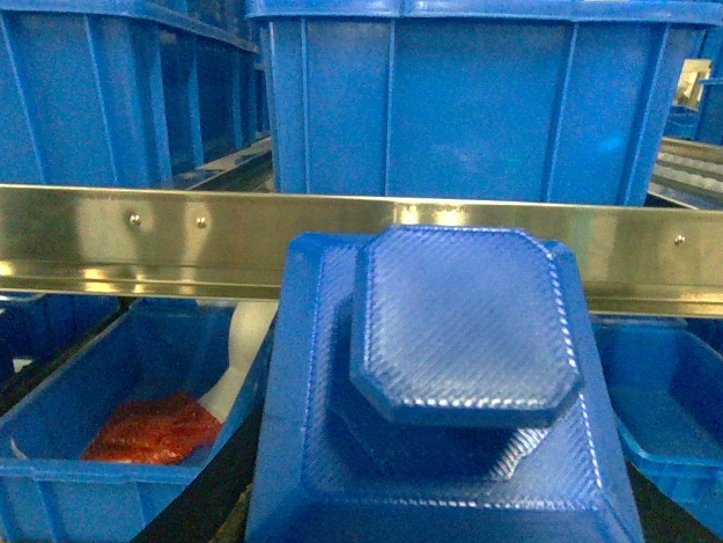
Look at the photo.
- I'd like the distance from the camera to point 277,23. I need it in centimeters.
- 34.6 centimeters
- Length of the straight line joining point 312,261 and point 422,163 in centimeters?
- 32.8 centimeters
- Next: point 85,499 or point 367,171, which is closer to the camera?
- point 367,171
- I want to know how far point 312,261 is from the camera. I need it in centimeters.
- 7.1 centimeters
- Relative to the camera, is point 117,442 nearer than point 590,173? (Y/N)
- N
- What's the distance to point 422,163 from the camera position in centimeters?
- 38.2 centimeters
